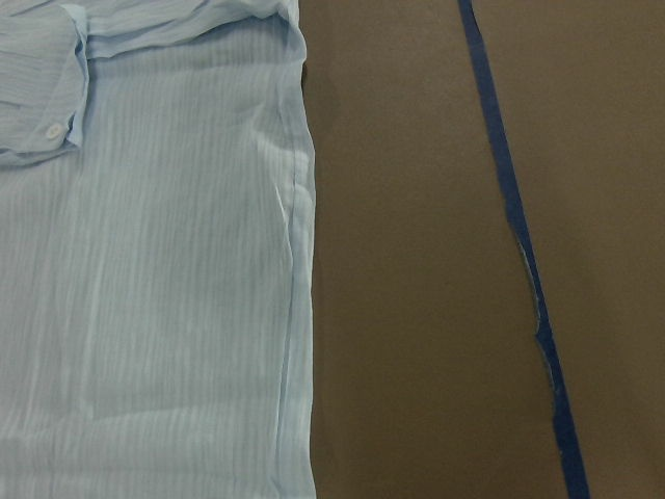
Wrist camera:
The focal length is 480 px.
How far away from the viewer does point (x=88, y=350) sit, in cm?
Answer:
Roughly 28.0 cm
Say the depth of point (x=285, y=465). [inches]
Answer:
Roughly 9.6 in
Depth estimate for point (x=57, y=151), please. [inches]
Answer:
Roughly 12.4 in
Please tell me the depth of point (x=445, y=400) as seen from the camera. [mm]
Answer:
Roughly 245 mm
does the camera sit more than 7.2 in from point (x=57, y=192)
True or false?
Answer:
True
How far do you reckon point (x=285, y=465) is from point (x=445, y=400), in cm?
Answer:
Roughly 8.8 cm
